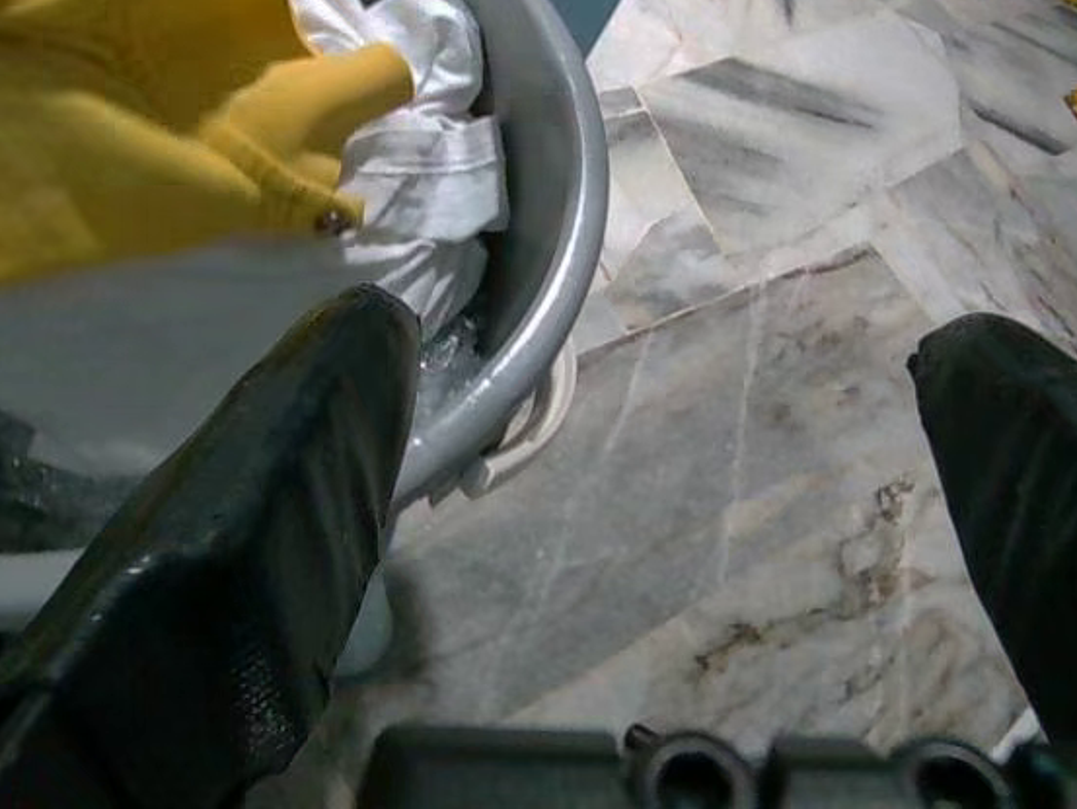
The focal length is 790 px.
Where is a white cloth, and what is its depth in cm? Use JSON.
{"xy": [117, 355], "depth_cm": 25.1}
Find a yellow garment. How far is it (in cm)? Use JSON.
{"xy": [160, 112], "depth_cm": 21.0}
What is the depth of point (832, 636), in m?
0.880
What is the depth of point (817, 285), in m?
1.074
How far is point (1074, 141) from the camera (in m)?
1.392
